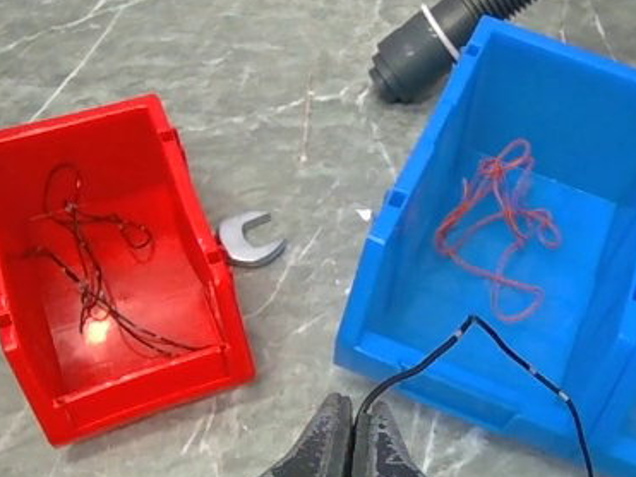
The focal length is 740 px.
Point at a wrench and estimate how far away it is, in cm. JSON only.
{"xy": [251, 256], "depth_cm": 50.5}
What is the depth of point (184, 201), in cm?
42.9
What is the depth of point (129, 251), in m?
0.492
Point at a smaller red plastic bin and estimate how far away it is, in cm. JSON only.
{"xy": [78, 182], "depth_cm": 46.9}
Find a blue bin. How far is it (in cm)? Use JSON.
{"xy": [604, 115], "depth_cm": 50.7}
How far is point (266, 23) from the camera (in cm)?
62.8
